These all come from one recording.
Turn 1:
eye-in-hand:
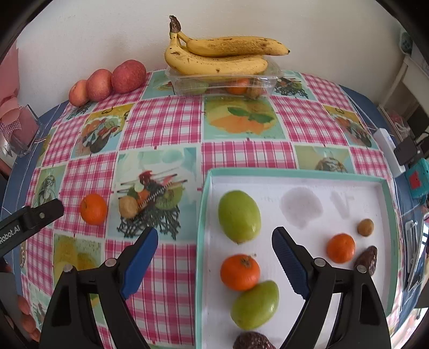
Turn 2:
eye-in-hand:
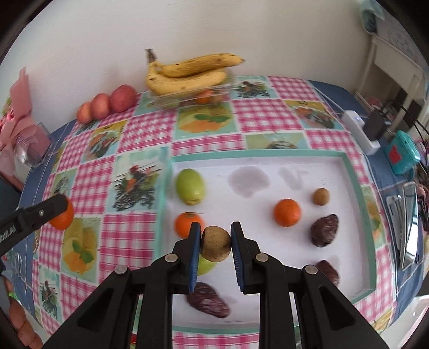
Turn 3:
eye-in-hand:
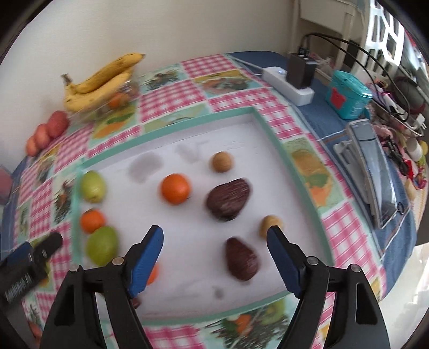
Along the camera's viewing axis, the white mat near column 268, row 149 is 21.1 centimetres out.
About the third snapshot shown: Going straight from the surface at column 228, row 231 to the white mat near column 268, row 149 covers 12.0 centimetres.
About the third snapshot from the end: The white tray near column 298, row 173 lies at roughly 16.6 centimetres from the camera.
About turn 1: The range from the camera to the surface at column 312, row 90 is 27.5 centimetres.
